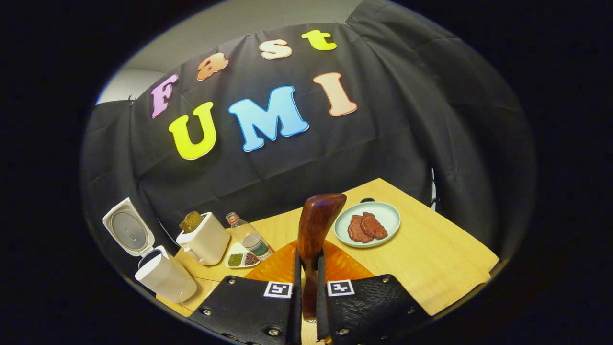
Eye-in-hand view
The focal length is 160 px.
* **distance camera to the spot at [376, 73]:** 611 millimeters
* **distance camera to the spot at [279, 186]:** 779 millimeters
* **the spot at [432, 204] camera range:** 632 millimeters
